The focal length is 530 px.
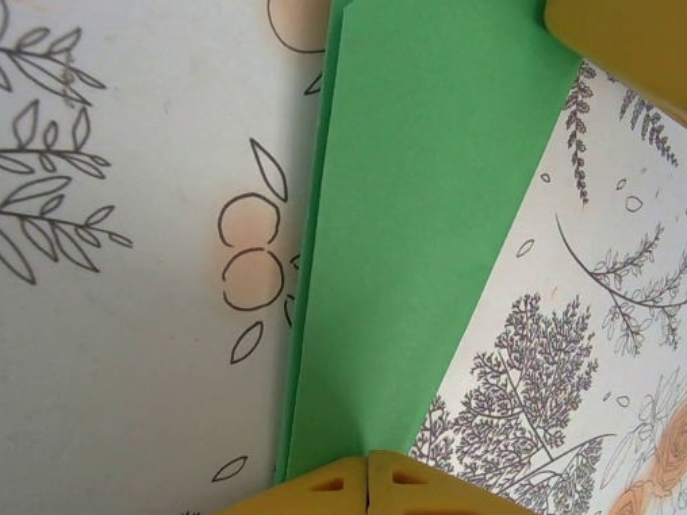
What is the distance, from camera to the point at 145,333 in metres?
0.067

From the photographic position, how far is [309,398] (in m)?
0.082

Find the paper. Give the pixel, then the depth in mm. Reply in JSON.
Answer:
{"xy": [430, 203], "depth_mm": 89}

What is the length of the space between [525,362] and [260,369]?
6.7cm

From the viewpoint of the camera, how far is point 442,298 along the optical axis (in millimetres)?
96

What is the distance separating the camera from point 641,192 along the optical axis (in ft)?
0.439

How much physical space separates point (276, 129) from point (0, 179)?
0.107 feet

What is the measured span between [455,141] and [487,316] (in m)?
0.037

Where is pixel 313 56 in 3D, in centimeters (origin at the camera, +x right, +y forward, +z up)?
(-0.4, 7.4, 2.7)

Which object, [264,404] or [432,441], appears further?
[432,441]

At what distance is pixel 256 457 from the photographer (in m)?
0.080

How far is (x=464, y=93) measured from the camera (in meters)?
0.088

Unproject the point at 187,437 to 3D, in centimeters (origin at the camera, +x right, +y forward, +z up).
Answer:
(-2.2, 7.3, -2.5)

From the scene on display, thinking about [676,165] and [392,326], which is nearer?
[392,326]

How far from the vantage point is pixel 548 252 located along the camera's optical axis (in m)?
0.115

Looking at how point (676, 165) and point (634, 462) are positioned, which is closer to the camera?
point (676, 165)

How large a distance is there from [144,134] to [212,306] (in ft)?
0.076

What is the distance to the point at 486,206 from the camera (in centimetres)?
9.8
